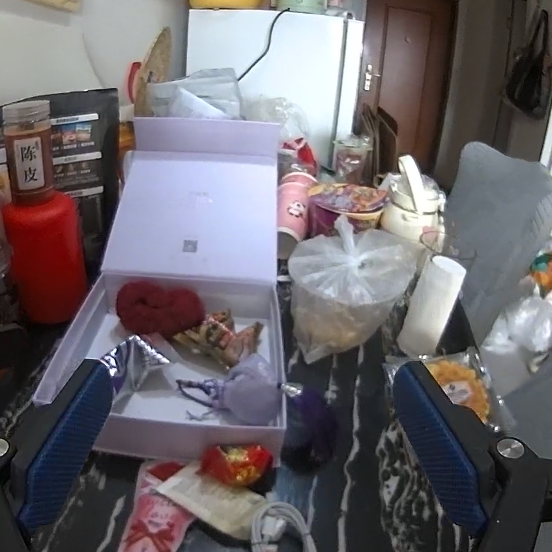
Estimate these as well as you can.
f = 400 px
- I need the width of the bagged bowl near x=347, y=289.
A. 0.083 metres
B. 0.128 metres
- B
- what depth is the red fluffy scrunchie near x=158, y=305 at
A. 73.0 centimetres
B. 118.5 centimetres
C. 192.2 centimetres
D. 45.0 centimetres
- D
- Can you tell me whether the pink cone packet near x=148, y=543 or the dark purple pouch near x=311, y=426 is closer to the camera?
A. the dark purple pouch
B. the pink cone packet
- B
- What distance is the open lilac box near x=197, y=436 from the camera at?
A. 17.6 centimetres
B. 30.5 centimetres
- B
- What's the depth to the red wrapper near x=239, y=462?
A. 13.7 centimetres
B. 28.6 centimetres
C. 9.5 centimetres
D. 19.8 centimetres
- B
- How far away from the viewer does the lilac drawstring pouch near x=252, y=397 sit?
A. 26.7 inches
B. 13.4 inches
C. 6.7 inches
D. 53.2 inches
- B
